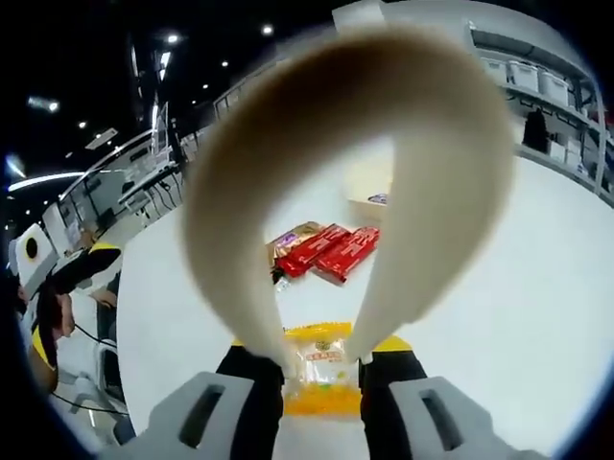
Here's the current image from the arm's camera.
Input: So how far away from us is the spot at pixel column 366, row 266 in this picture? Use mm.
Output: 203
Input: Seen from the camera, which is farther off, the spot at pixel column 180, row 283 or the spot at pixel column 156, row 317?
Output: spot at pixel column 180, row 283
Input: Which one is more in the foreground, the spot at pixel column 325, row 254 or the spot at pixel column 327, row 215?
Output: spot at pixel column 325, row 254
Input: How far is the spot at pixel column 156, row 317 to the spot at pixel column 301, row 234? Use mm.
Output: 220
